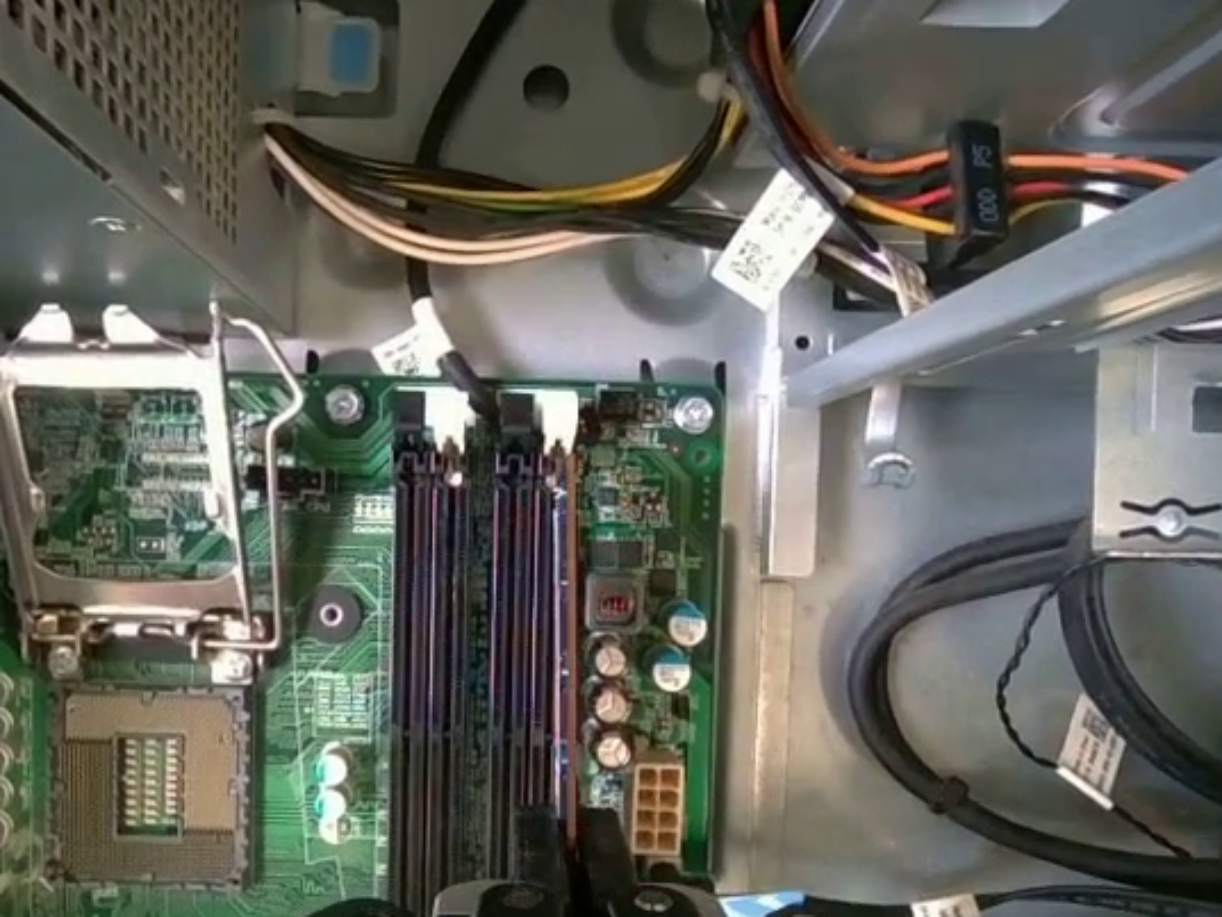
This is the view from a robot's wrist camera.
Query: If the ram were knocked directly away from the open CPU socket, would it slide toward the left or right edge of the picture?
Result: right
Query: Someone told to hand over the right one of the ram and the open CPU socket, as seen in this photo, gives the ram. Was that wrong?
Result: no
